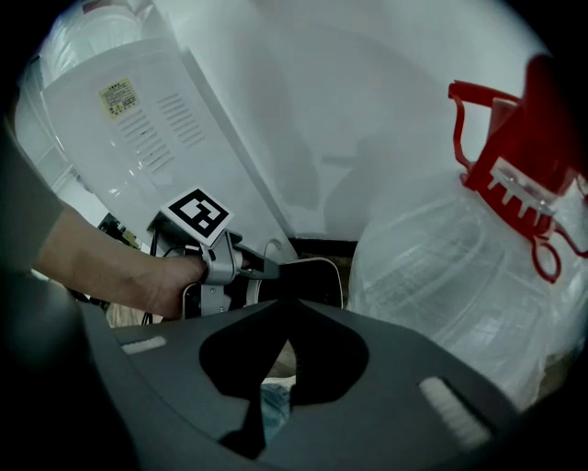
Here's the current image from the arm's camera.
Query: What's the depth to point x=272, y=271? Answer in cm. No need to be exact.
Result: 21 centimeters
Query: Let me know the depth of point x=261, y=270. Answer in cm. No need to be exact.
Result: 19 centimeters
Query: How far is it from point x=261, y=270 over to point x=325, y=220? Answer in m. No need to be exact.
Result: 0.28 meters
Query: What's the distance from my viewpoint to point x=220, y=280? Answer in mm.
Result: 128 millimeters
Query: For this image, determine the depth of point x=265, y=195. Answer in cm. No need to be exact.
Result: 39 centimeters
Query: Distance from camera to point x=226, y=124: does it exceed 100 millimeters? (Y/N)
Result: Y
